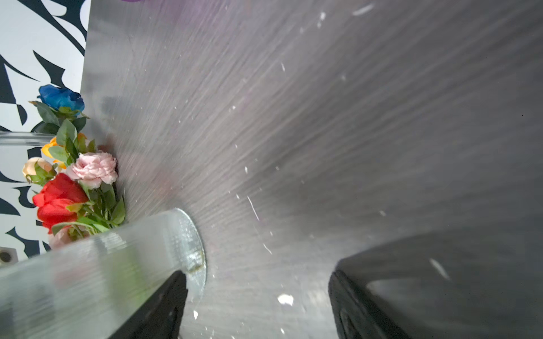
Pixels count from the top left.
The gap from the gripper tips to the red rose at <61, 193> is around 36 cm.
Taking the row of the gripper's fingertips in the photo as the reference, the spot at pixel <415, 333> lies below it.
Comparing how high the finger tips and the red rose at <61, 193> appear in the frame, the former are lower.
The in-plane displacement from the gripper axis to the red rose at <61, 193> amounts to 30 cm to the left and 7 cm down.
